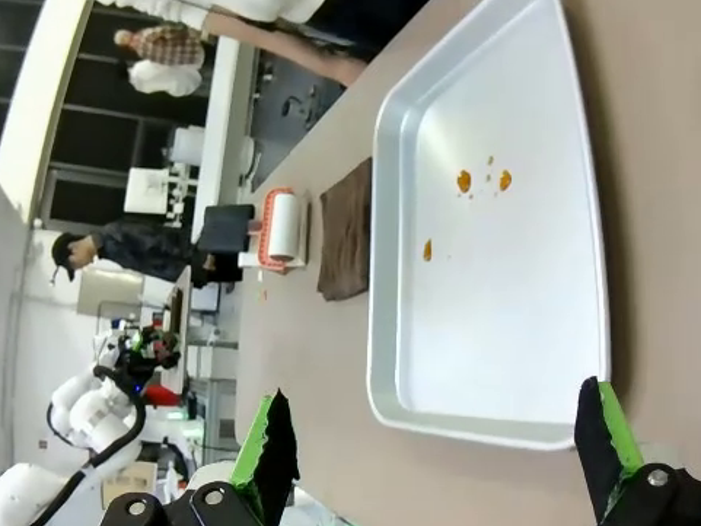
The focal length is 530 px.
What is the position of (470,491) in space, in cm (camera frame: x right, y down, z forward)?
(9.9, 18.7, 40.1)

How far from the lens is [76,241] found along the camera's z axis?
2.612m

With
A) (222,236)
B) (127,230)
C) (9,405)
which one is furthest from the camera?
(9,405)

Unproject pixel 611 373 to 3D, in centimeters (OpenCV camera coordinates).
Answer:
(15.8, 6.7, 29.1)

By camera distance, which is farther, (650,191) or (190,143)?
(190,143)

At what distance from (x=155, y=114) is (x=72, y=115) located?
1.019 m

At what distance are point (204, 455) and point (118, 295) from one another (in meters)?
3.726

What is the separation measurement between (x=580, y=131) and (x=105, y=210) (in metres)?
6.134

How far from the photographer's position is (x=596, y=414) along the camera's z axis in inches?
4.39

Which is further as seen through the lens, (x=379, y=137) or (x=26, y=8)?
(x=26, y=8)

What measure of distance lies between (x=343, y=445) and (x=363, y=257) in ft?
0.767

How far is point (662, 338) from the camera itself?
10.24 inches

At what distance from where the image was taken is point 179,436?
7.589ft

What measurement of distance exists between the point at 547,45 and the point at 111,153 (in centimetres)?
618.2

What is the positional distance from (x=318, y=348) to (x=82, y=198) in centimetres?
571.2

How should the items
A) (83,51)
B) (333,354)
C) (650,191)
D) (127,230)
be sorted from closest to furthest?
(650,191) < (333,354) < (127,230) < (83,51)

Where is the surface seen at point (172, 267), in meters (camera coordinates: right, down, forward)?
(-0.911, 0.026, 2.626)

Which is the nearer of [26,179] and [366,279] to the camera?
[366,279]

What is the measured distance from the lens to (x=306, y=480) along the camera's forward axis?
0.729 metres

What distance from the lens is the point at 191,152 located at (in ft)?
17.384

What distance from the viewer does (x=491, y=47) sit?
437mm

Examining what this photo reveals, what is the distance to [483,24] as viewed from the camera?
1.425 feet

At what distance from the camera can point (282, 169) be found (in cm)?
103.1
